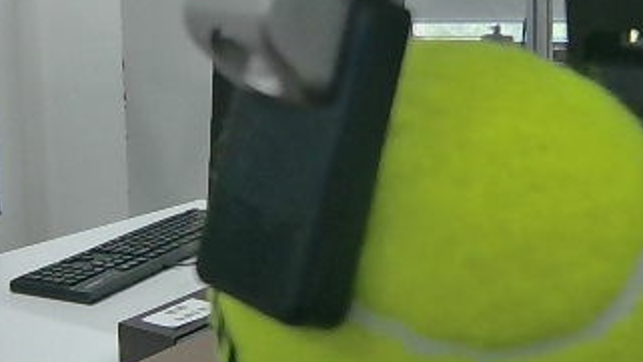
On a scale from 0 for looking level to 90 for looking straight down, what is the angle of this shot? 13°.
